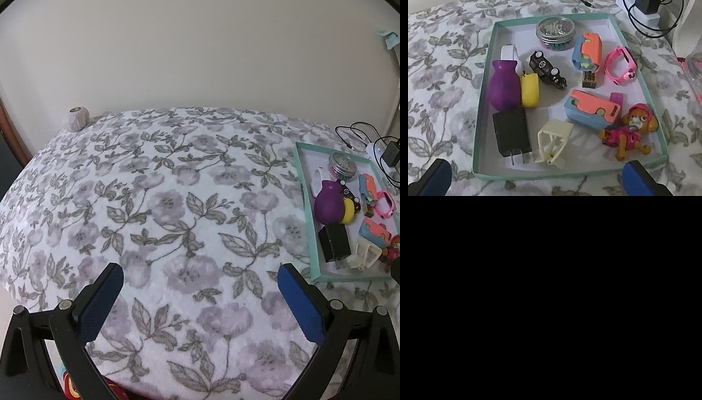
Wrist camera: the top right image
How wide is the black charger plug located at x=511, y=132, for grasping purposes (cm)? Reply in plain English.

The physical width of the black charger plug located at x=511, y=132 comes out to 3.9 centimetres.

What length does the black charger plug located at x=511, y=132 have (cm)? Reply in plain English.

The maximum extent of the black charger plug located at x=511, y=132 is roughly 5.6 centimetres.

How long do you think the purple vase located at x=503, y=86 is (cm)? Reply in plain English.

In real life, the purple vase located at x=503, y=86 is about 6.5 centimetres long.

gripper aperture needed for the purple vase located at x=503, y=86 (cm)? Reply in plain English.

To fit around the purple vase located at x=503, y=86, the fingers should spread 4.2 centimetres.

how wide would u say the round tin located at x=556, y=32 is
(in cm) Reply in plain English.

The real width of the round tin located at x=556, y=32 is roughly 6.7 centimetres.

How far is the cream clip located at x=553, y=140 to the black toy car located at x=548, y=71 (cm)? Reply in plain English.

The cream clip located at x=553, y=140 and the black toy car located at x=548, y=71 are 9.9 centimetres apart.

